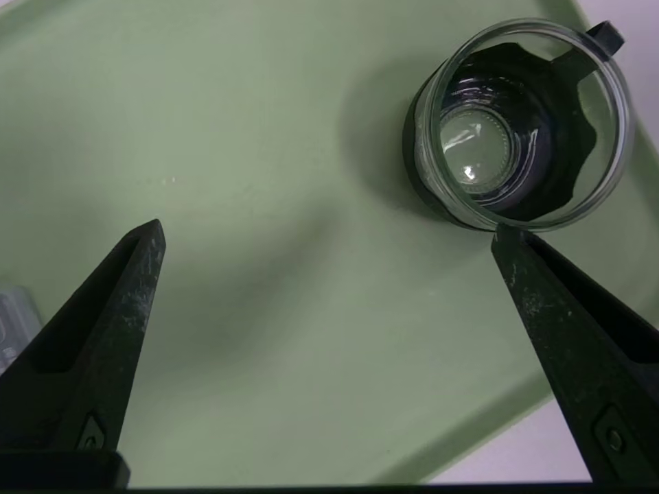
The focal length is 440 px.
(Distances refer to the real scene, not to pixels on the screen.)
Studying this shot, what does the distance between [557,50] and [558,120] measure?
3.0cm

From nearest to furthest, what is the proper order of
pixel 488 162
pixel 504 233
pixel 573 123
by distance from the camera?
pixel 504 233 < pixel 573 123 < pixel 488 162

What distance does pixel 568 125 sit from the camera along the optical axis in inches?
7.46

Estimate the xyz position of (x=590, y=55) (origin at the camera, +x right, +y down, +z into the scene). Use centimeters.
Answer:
(9.5, -7.0, 16.9)

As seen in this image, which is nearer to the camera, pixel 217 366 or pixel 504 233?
pixel 504 233

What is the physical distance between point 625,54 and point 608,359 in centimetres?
20.2

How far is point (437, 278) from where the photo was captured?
211 mm

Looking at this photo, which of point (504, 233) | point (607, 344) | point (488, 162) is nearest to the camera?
point (607, 344)

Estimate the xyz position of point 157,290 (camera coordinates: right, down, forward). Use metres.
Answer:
(-0.078, 0.020, 0.194)

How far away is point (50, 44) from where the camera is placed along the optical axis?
18.4 centimetres

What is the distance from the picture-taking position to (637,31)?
0.727 ft

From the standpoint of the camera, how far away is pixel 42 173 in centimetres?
18.5

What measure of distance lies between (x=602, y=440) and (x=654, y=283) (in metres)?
0.180

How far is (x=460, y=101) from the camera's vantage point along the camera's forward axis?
20.1 centimetres

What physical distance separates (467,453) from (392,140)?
15.1 centimetres

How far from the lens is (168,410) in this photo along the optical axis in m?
0.196

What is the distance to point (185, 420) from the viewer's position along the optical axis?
0.197m

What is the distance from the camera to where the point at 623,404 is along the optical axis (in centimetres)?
7.8

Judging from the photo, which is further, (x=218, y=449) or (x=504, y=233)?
(x=218, y=449)

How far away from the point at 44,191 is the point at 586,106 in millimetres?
229

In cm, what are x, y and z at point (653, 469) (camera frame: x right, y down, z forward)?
(5.0, 3.5, 7.2)

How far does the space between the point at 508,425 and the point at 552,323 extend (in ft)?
0.459

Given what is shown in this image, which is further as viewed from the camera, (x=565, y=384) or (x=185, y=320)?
(x=185, y=320)
